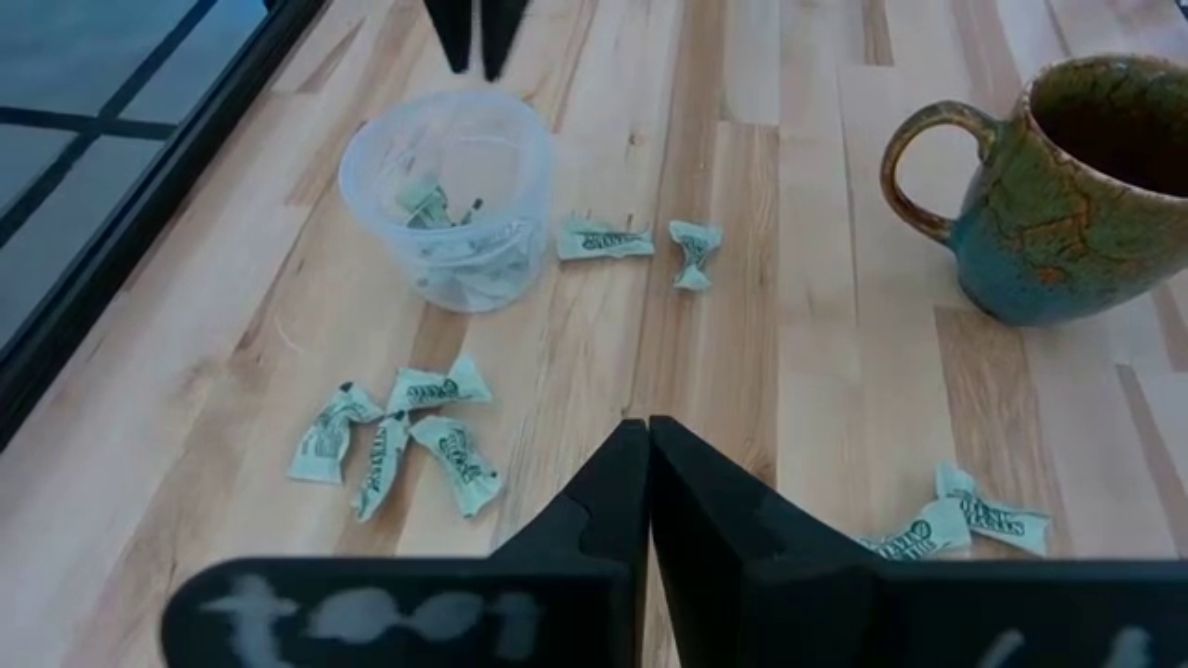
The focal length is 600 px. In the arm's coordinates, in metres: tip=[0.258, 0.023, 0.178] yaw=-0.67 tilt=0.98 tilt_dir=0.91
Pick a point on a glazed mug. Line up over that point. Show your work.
Glazed mug: at (1066, 238)
Spot straight below the gripper: (630, 635)
Offset right in the picture ≈ 0.193 m
Offset up in the picture ≈ 0.143 m
Picture right, in the arm's axes = (cos(yaw), sin(yaw)) = (cos(-0.67), sin(-0.67)) = (0.784, -0.621)
Picture up, in the arm's axes = (-sin(yaw), cos(yaw)) = (0.621, 0.784)
Move = offset right × picture right + offset up × picture up = 0.193 × (0.784, -0.621) + 0.143 × (0.621, 0.784) = (0.240, -0.008) m
New position = tip + move = (0.258, 0.023) + (0.240, -0.008) = (0.498, 0.015) m
Length of the move = √(0.240² + (-0.008)²) = 0.240 m
Lined up to begin with (within 0.02 m)? 0.240 ≥ 0.02, so no
